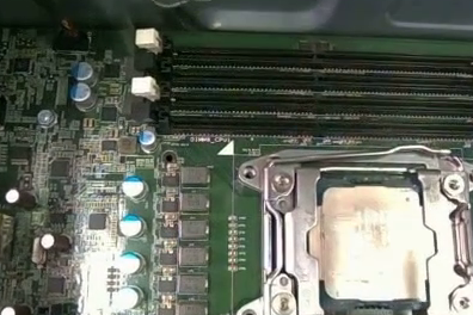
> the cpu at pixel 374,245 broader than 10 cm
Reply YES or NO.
NO
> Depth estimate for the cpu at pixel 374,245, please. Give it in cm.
18.3 cm
